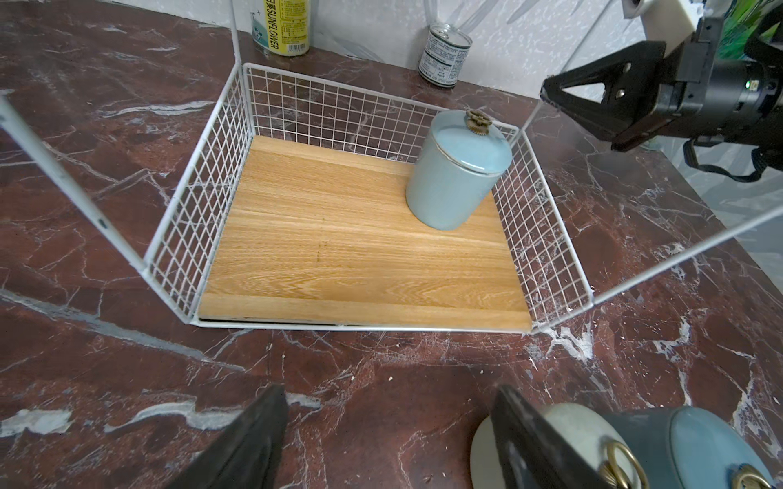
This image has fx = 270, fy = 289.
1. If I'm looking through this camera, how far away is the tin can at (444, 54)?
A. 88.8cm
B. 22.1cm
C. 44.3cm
C
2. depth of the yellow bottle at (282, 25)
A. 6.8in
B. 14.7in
B
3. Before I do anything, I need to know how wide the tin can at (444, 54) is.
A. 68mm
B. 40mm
A
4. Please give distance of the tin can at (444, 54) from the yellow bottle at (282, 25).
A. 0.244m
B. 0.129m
A
